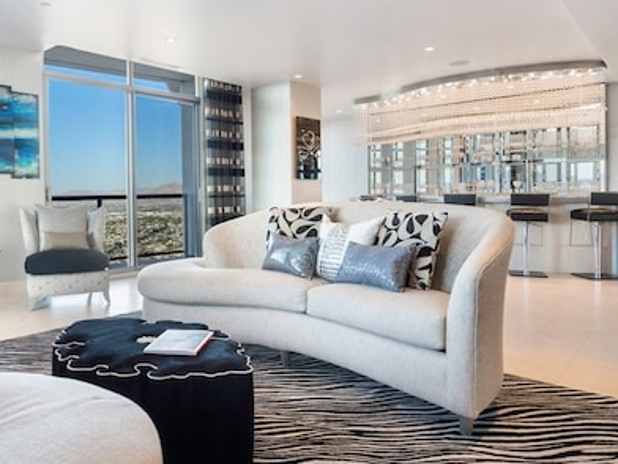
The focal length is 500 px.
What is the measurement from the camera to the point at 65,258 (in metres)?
4.40

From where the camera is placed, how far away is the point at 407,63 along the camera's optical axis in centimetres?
646

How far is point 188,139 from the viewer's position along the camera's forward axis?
7245mm

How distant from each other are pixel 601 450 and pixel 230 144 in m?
6.08

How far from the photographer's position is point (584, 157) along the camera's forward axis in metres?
8.11

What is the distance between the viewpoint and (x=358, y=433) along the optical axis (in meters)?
2.32

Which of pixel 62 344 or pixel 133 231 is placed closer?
pixel 62 344

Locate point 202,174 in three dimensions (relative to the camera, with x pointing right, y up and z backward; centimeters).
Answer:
(-159, 86, -727)

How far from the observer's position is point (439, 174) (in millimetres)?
9021

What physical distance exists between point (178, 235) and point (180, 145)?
52.6 inches

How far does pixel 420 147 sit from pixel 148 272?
6706 millimetres

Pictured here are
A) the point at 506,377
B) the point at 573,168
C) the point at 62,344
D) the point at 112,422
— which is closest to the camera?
the point at 112,422

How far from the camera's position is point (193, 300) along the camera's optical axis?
10.6ft

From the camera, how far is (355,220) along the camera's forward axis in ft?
11.6

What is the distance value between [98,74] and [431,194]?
546 cm

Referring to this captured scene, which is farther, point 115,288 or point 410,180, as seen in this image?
point 410,180

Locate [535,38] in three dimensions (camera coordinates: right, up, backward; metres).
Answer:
(2.42, 2.10, -5.63)

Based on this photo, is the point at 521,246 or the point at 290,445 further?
the point at 521,246

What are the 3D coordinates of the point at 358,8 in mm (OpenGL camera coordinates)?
(422, 1937, -4296)

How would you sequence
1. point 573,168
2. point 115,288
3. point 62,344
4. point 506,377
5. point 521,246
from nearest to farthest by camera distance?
point 62,344 → point 506,377 → point 115,288 → point 521,246 → point 573,168

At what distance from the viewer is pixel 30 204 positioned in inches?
205

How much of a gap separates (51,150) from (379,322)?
4723 mm

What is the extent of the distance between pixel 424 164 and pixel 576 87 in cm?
273
